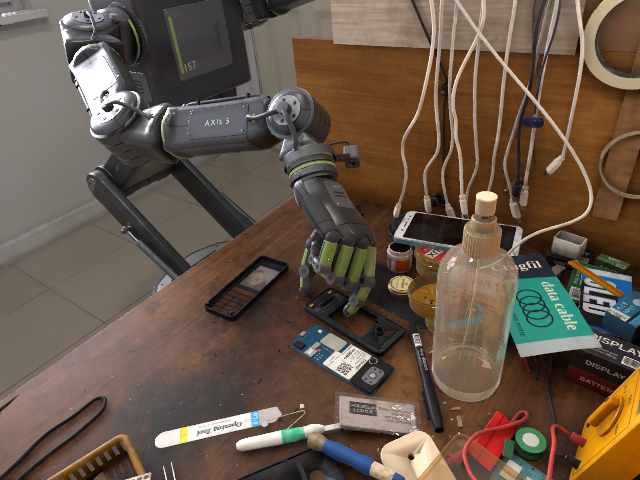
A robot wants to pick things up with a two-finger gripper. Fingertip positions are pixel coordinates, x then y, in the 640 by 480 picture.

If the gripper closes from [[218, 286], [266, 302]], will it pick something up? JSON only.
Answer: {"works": true}

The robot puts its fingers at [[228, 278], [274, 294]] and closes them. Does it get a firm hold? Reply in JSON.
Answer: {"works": true}

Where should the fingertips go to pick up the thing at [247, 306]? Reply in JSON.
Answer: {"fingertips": [[228, 280], [271, 295]]}

